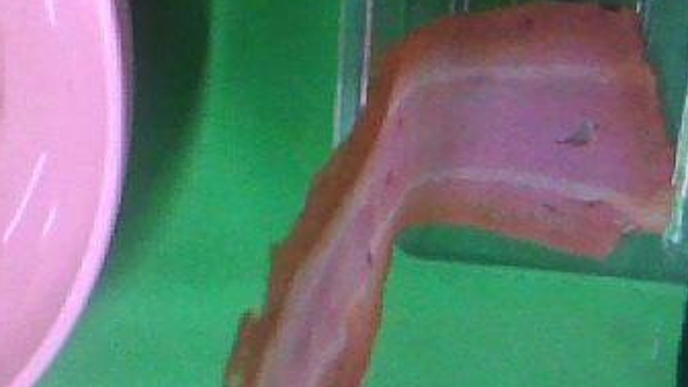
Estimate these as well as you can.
The off-center distance of the loose bacon strip seen at (x=453, y=173) from the gripper centerline is 3.3 cm right.
The loose bacon strip seen at (x=453, y=173) lies at roughly 19.6 cm from the camera.
